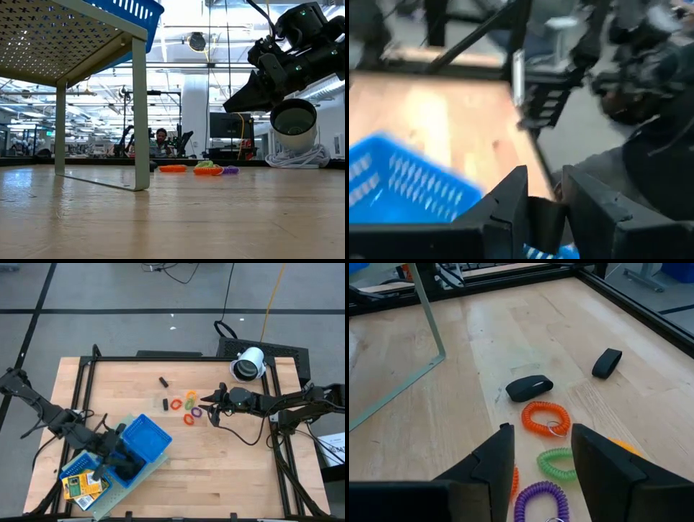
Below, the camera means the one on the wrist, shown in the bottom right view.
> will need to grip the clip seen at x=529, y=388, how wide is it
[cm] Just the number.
2.9
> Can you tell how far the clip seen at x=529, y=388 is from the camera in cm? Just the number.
28.7
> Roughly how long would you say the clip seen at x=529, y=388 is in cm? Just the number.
5.3
